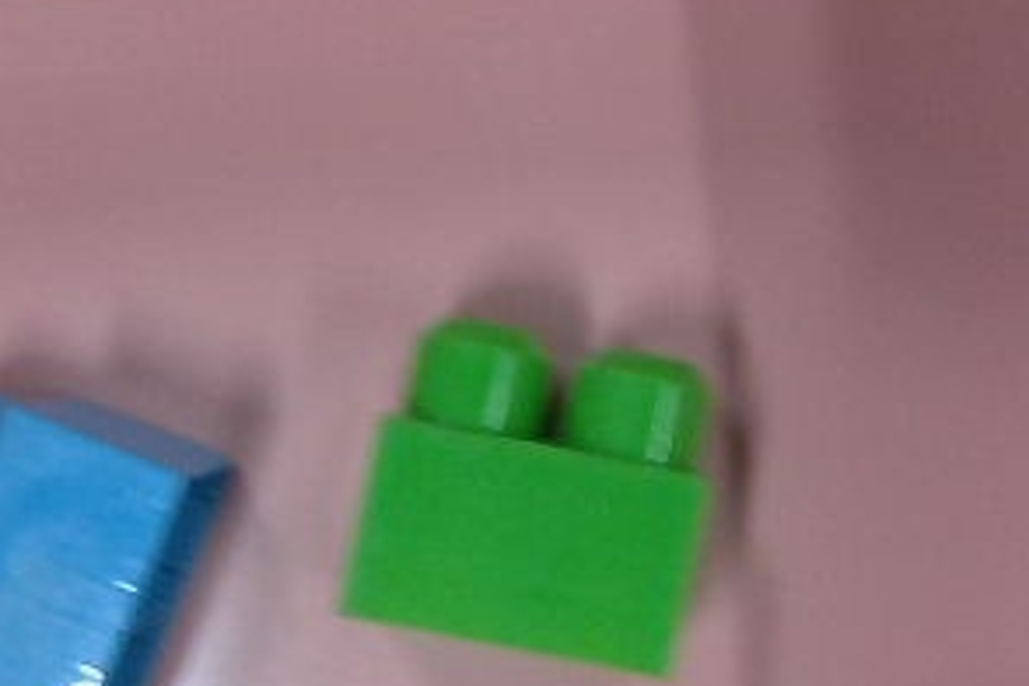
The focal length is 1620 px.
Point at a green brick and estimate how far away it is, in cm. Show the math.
Location: (526, 537)
Edge pixels: (375, 461), (705, 525)
Size in the image = sqrt((705 - 375)^2 + (525 - 461)^2) = 336 px
Physical size: about 6.3 cm
Distance from the camera = focal length * physical size / size in the image = 1620 * 6.3 / 336 = 30.4 cm
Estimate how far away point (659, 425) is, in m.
0.307
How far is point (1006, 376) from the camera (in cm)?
33.4
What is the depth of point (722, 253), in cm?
33.8
